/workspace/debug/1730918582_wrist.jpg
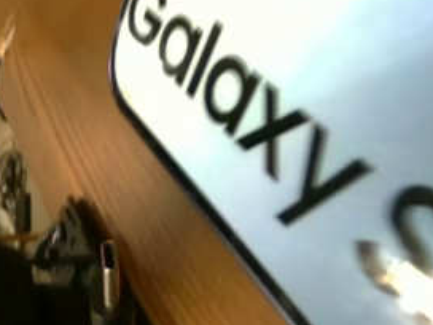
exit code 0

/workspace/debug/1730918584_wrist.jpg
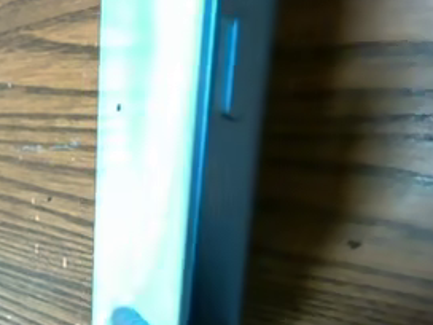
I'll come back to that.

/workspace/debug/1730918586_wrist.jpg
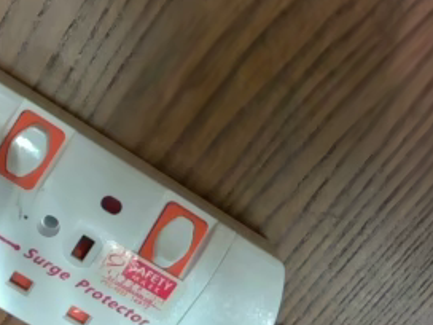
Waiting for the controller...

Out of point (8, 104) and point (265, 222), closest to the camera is point (8, 104).
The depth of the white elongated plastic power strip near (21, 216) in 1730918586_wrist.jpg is 155 mm.
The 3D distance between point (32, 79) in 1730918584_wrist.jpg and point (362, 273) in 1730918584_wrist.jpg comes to 102 mm.
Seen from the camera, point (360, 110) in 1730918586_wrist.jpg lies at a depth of 186 mm.
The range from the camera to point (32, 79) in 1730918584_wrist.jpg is 146 mm.
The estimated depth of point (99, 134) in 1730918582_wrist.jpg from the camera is 553 mm.
